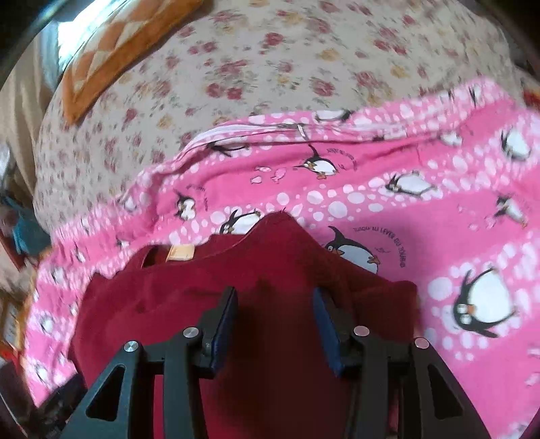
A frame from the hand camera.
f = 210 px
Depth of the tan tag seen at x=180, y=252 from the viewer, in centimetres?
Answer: 21.8 centimetres
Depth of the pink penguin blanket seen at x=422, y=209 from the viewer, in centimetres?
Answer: 14.9 centimetres
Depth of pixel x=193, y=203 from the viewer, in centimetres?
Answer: 27.0 centimetres
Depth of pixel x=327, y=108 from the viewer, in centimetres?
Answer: 21.1 centimetres
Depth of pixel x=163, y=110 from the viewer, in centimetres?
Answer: 24.2 centimetres
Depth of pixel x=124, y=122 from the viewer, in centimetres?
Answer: 25.0 centimetres
